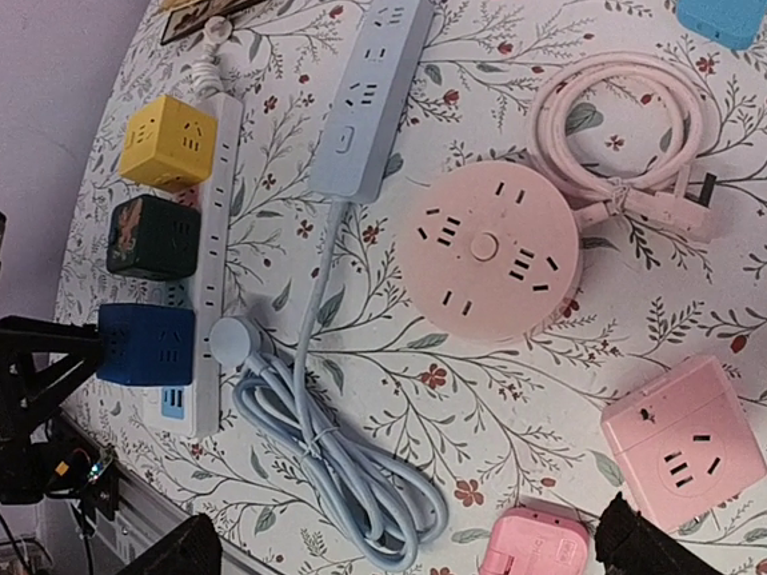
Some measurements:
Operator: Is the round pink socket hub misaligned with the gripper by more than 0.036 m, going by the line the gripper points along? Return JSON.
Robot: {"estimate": true}
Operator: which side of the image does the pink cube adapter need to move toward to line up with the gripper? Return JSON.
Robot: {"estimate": "left"}
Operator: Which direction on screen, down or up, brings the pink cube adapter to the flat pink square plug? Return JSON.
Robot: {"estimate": "down"}
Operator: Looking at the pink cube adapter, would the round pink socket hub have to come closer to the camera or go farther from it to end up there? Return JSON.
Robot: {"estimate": "closer"}
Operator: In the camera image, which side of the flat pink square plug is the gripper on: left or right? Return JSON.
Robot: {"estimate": "left"}
